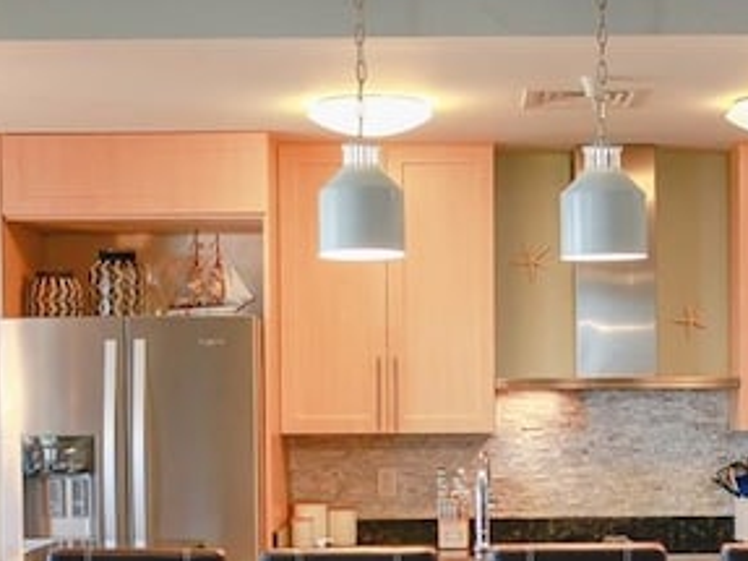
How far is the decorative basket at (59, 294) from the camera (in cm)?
489.8
